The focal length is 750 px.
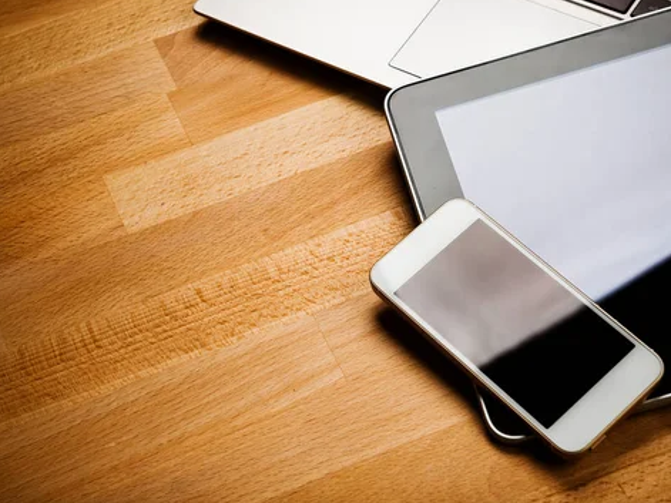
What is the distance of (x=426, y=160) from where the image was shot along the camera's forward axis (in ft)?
1.63

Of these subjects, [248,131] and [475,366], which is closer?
[475,366]

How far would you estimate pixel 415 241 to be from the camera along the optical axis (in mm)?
481

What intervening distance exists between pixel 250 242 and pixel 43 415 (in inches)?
7.0

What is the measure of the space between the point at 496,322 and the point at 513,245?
2.0 inches

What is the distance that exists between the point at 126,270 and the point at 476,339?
247mm

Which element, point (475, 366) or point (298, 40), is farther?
point (298, 40)

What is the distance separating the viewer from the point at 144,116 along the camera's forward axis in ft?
1.90

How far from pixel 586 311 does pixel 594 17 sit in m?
0.24

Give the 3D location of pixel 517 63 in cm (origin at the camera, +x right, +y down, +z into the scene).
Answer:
(12, -13, 51)

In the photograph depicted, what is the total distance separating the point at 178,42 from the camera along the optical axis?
24.0 inches

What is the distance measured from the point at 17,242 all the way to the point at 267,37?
0.24m

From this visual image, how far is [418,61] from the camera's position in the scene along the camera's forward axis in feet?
1.83

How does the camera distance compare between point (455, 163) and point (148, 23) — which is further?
point (148, 23)

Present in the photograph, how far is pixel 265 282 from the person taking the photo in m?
0.52

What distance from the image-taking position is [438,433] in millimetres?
478

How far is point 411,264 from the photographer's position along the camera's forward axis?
0.48 metres

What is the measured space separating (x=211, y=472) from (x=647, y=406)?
0.27m

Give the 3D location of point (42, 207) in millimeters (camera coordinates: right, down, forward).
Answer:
(-217, -33, 553)

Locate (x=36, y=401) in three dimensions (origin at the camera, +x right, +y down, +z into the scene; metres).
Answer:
(-0.20, 0.10, 0.50)

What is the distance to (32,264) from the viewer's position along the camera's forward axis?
1.75 ft
